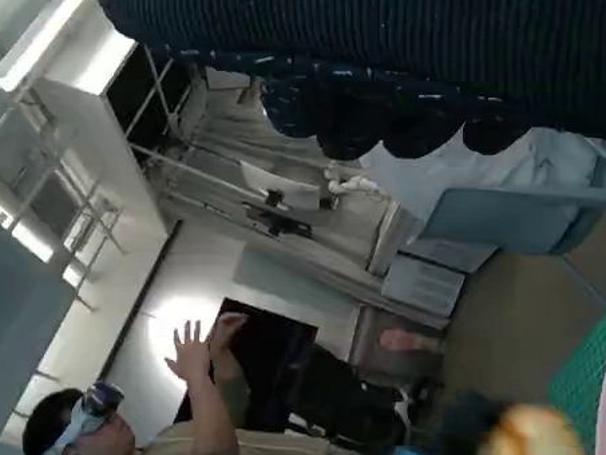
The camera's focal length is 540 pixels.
Along the camera's viewing axis, the spot at pixel (566, 157) is 124 centimetres out.
Along the camera's viewing axis, the spot at pixel (426, 288) is 429 centimetres out.
Along the camera's viewing axis, the spot at pixel (76, 66) is 307 centimetres out.
Along the camera's viewing axis, the spot at pixel (530, 145) is 126 centimetres out.
